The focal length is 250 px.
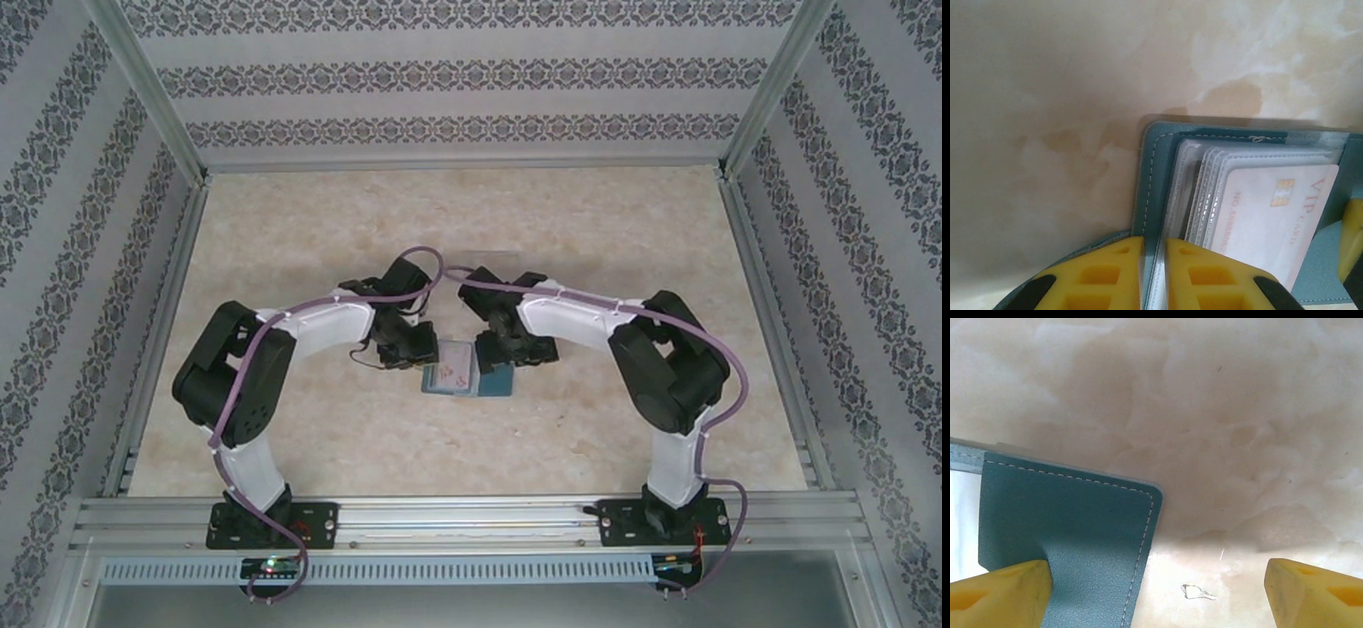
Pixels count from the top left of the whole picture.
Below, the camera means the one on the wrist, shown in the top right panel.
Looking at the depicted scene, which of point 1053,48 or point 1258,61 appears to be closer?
point 1053,48

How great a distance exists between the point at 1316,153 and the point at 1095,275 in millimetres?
89

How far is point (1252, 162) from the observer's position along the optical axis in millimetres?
87

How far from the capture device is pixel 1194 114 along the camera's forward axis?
8.5 cm

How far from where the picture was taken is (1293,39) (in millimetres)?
88

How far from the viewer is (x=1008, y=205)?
0.244ft

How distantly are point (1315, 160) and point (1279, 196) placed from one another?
0.020m

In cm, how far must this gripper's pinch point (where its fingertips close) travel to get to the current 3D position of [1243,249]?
3.6

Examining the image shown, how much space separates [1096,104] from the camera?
0.239ft

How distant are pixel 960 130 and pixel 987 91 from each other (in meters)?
0.012

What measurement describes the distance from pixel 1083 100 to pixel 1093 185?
1.08 inches

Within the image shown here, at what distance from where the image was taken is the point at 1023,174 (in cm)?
7.3

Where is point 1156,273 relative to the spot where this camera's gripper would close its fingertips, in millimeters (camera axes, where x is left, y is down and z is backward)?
(-1, 12, -6)

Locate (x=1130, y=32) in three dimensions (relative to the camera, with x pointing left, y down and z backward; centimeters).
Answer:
(0.6, -3.4, -6.9)

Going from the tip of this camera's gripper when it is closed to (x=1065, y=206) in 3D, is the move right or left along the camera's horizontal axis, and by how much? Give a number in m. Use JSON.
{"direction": "left", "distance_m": 0.029}

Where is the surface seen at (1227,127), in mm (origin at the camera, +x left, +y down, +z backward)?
(-27, -10, -90)

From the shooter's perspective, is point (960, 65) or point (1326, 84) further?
point (1326, 84)

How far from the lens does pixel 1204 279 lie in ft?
0.237

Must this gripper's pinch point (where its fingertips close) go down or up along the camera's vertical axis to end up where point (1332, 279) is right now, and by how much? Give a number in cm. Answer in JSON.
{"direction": "down", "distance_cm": 3.7}

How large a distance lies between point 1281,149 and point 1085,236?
77 mm

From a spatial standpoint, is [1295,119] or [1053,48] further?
[1295,119]

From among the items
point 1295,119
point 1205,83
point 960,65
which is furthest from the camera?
point 1295,119

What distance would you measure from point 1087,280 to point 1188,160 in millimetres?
48

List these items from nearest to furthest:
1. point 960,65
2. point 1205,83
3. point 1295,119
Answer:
point 960,65
point 1205,83
point 1295,119

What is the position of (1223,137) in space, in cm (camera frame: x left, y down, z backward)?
(-2.5, -0.7, -9.1)

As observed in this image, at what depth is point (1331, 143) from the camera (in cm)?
11.1

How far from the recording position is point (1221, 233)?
9.3cm
